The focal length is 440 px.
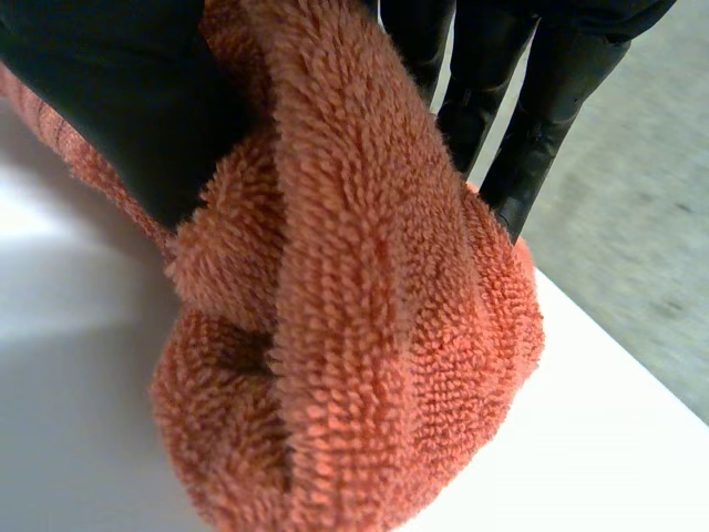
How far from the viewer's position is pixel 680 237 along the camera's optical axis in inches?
20.29

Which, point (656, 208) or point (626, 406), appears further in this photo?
point (656, 208)

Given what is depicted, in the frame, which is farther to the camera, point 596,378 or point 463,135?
point 596,378

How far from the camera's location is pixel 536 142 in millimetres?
118

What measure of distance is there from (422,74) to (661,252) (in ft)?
1.738

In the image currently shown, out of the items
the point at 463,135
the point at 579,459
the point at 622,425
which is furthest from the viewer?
the point at 622,425

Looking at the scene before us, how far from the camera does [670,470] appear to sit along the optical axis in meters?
0.275

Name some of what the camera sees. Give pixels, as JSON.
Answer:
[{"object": "orange towel", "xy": [367, 333]}]

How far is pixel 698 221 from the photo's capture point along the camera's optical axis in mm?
506

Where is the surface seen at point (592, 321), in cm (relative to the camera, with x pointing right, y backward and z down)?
(30.5, -54.9, 7.5)

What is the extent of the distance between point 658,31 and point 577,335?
399mm

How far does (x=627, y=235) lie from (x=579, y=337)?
0.213 metres

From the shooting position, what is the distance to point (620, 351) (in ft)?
1.696

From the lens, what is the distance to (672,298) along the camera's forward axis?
0.520 m

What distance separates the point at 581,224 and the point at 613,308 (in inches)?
4.55

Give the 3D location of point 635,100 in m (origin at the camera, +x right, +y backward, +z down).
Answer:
(0.355, -0.539, -0.202)

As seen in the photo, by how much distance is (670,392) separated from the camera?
51.5cm

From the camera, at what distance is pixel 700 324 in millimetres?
506
